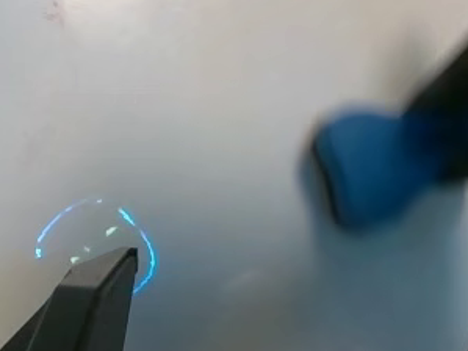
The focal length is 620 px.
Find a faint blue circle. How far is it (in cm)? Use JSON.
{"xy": [91, 238], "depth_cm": 16.4}
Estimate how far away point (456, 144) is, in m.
0.204
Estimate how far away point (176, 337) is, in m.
0.176
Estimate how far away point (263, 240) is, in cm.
19.0
